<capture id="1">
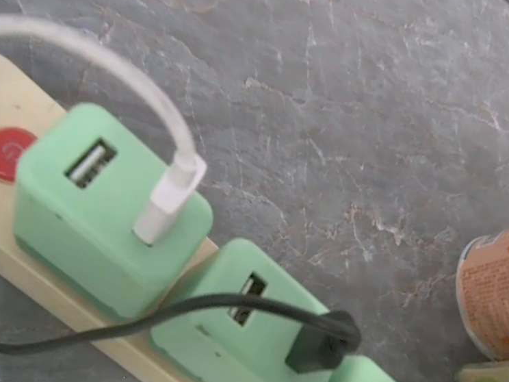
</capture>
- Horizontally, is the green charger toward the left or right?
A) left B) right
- A) left
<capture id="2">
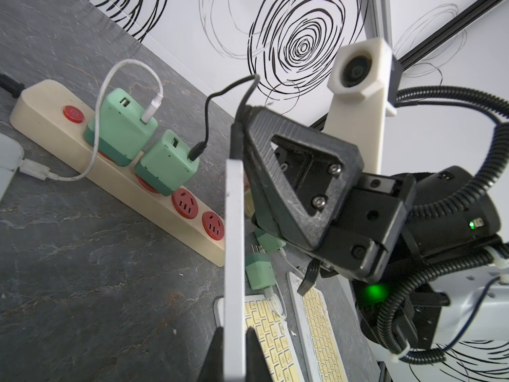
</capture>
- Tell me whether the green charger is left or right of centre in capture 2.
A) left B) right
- A) left
